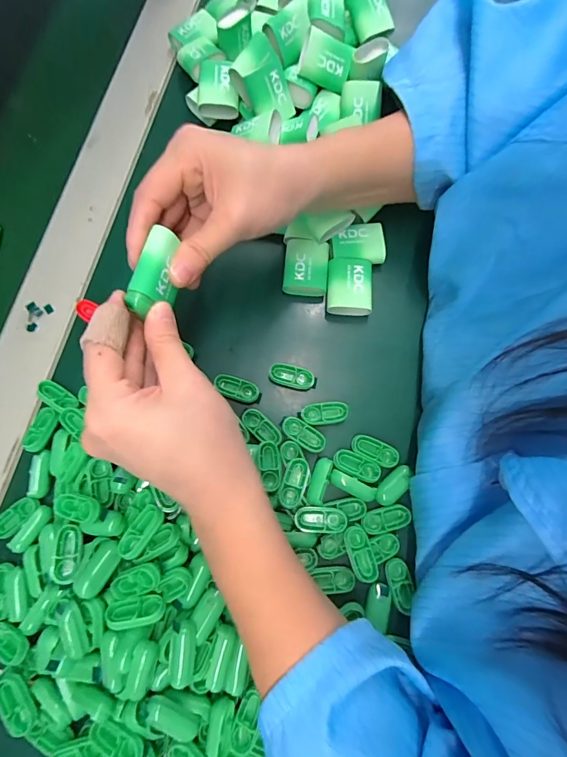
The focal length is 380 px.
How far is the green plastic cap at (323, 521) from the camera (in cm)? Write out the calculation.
Edges: (293, 520), (347, 520)
Actual span ≈ 3.7 cm
Apparent span = 347 − 293 = 54 px
Distance from the camera = focal length × actual span / apparent span = 380 × 3.7 / 54 = 26.0 cm
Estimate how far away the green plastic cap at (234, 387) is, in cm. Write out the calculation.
Edges: (213, 381), (260, 397)
Actual span ≈ 3.7 cm
Apparent span = √((260 − 213)² + (397 − 381)²) = 50 px
Distance from the camera = focal length × actual span / apparent span = 380 × 3.7 / 50 = 28.1 cm
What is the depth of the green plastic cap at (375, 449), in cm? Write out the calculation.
Edges: (353, 438), (398, 463)
Actual span ≈ 3.8 cm
Apparent span = √((398 − 353)² + (463 − 438)²) = 51 px
Distance from the camera = focal length × actual span / apparent span = 380 × 3.8 / 51 = 28.3 cm
